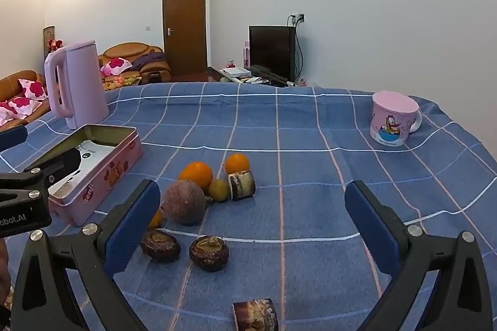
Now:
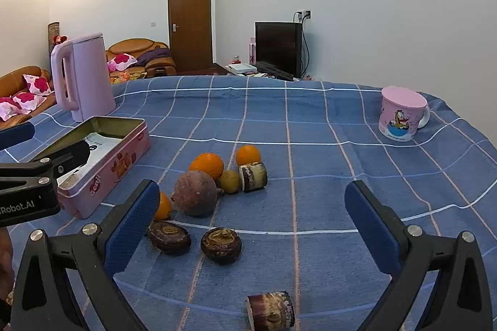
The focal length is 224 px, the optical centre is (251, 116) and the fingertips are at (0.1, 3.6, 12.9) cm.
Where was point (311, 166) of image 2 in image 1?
[300, 174]
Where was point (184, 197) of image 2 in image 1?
[173, 206]
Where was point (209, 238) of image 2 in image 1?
[196, 246]
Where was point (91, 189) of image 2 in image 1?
[84, 198]
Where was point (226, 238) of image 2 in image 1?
[213, 246]
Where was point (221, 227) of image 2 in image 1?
[209, 235]
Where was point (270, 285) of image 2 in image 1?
[257, 292]
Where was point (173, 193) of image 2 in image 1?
[163, 202]
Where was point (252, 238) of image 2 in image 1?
[240, 245]
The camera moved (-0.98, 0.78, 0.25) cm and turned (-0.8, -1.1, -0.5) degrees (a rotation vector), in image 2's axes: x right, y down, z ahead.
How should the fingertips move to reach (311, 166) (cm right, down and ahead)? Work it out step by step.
In image 1: (300, 174)
Lens distortion: small
Without the rotation = (300, 174) rotated by (0.8, 1.1, 0.5) degrees = (304, 171)
Disparity in x = 304 - 311 = -7 px, too small to triangulate
Depth by eye ≈ 30.9 cm
Right of the camera ≈ 8.6 cm
Down from the camera ≈ 7.2 cm
From the fingertips = (right, down, depth) - fingertips = (8.6, 7.2, 30.9) - (0.1, 3.6, 12.9) = (8.5, 3.6, 18.0) cm
If I closed now, would that point be between the fingertips? no
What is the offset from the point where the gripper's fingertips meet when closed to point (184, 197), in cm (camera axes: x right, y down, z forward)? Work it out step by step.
In image 1: (173, 206)
Lens distortion: too large to triangulate
Depth by eye ≈ 21.2 cm
Right of the camera ≈ -7.0 cm
Down from the camera ≈ 8.3 cm
From the fingertips = (right, down, depth) - fingertips = (-7.0, 8.3, 21.2) - (0.1, 3.6, 12.9) = (-7.1, 4.7, 8.3) cm
If I closed now, would that point be between the fingertips? no
